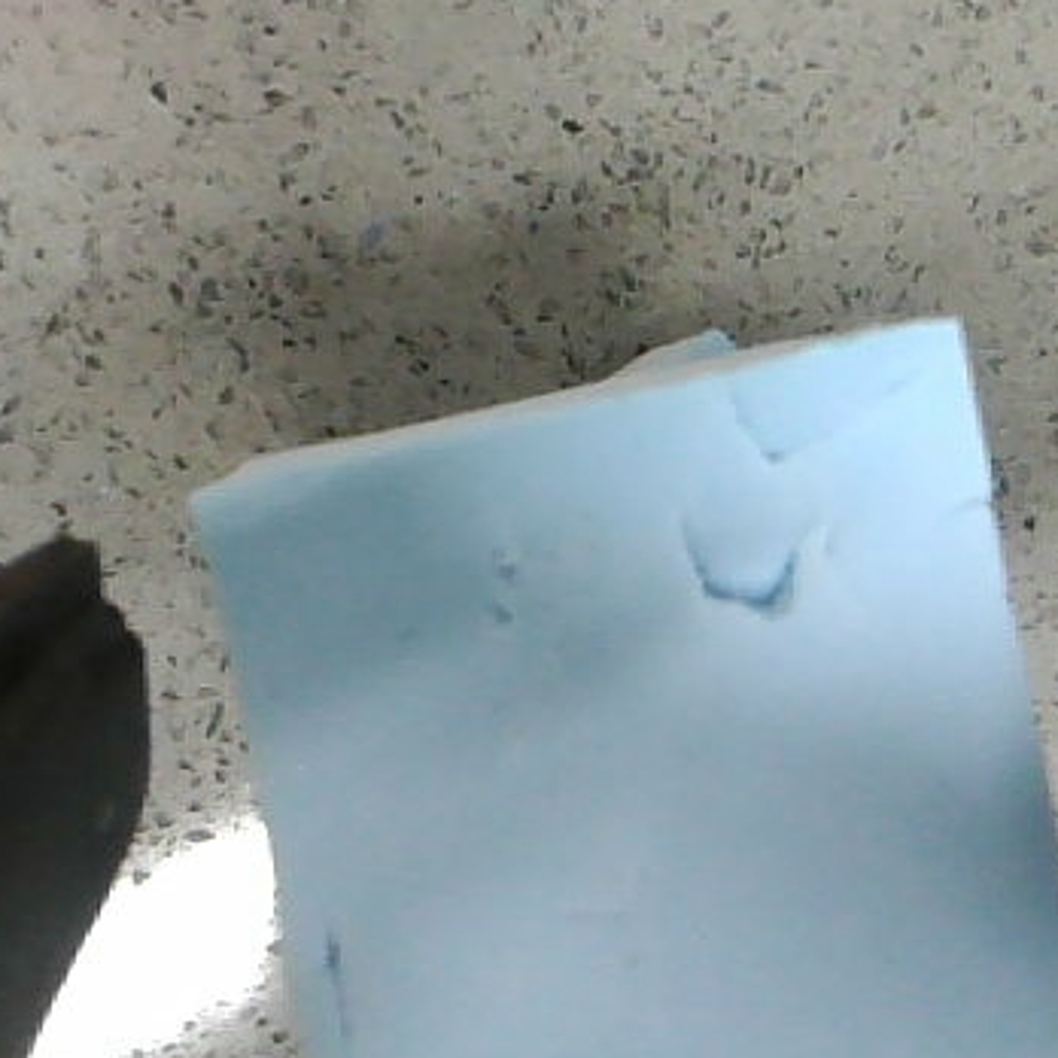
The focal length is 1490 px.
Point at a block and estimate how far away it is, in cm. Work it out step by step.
Location: (649, 770)
Edge pixels: (276, 857), (1026, 698)
Span in the image = √((1026 − 276)² + (857 − 698)²) = 767 px
Actual span ≈ 5.6 cm
Distance from the camera = focal length × actual span / span in the image = 1490 × 5.6 / 767 = 10.9 cm
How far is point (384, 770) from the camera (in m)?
0.106
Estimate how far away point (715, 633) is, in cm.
11.0
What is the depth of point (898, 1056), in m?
0.111
